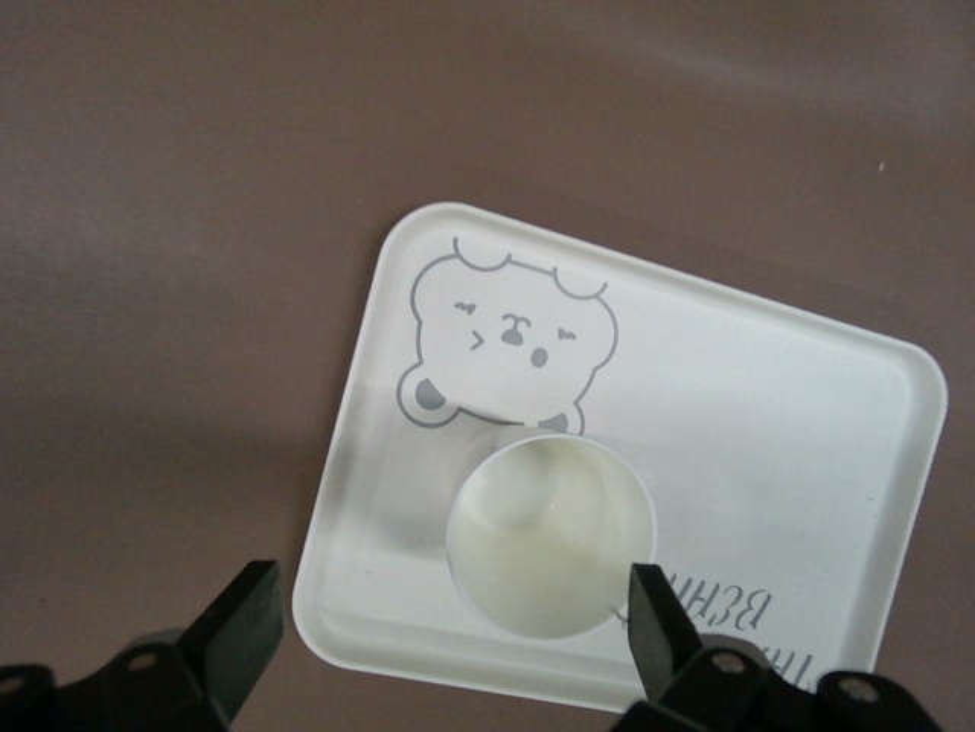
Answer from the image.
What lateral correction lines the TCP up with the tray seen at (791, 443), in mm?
It comes to 169 mm right.
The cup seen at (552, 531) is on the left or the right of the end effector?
Should be right.
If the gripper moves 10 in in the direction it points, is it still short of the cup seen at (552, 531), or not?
Nope.
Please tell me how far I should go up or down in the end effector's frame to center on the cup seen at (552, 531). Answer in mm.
Move the gripper 26 mm down.
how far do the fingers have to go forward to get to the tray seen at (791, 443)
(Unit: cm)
About 15.1 cm.
